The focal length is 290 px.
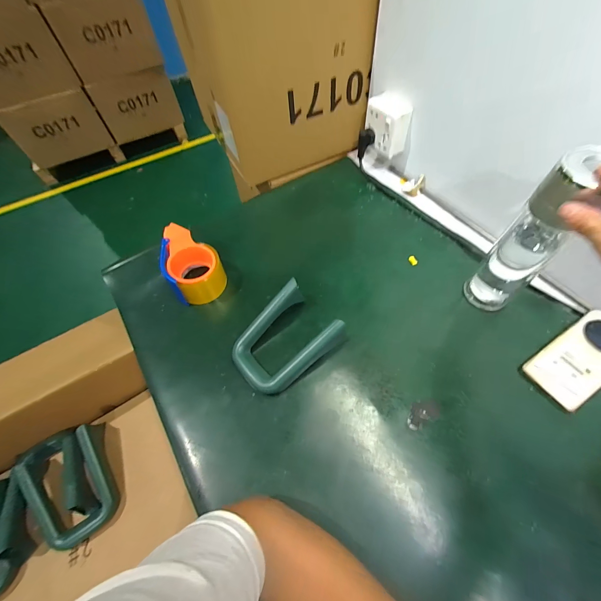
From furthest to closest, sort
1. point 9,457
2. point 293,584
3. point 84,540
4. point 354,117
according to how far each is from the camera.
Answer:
point 354,117, point 9,457, point 84,540, point 293,584

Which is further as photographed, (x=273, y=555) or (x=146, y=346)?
(x=146, y=346)

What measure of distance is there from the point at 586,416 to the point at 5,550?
0.85 metres

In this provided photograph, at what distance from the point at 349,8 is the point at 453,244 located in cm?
46.0

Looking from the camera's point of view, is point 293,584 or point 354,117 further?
point 354,117

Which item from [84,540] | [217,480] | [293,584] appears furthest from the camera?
[84,540]

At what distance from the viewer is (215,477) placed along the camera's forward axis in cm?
38.1

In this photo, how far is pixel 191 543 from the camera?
0.739 ft

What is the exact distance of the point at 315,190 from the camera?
2.123 feet

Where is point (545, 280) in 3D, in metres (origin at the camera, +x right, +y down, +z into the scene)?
(0.417, -0.034, 0.491)

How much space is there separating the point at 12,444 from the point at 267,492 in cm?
46.5

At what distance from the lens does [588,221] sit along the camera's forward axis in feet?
0.87

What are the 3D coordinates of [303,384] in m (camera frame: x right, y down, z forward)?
(0.005, 0.125, 0.429)

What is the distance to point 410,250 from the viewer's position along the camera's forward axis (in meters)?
0.55

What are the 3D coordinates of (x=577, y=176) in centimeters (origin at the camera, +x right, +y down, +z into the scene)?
(27.5, -12.3, 28.6)

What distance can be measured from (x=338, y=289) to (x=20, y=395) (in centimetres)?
54.4

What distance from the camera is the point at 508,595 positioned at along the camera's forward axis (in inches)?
14.91

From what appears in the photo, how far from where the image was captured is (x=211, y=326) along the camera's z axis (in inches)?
19.95

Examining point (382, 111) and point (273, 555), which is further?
point (382, 111)

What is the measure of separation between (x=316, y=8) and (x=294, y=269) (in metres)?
0.45

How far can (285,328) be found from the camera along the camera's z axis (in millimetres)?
484

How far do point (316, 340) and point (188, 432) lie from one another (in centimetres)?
22.3

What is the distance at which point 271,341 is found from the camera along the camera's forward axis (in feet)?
1.55
